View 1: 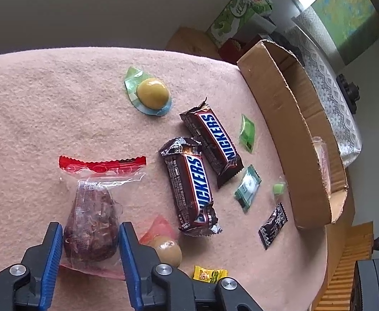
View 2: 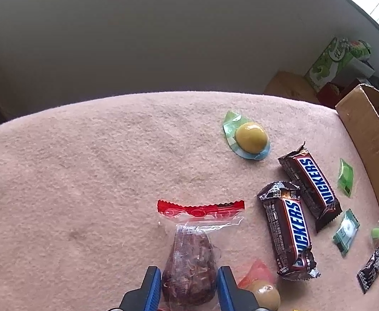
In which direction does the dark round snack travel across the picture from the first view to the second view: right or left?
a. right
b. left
a. right

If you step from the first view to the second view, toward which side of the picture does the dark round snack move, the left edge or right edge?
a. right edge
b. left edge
a. right edge

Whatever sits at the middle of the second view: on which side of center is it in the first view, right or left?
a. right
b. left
b. left

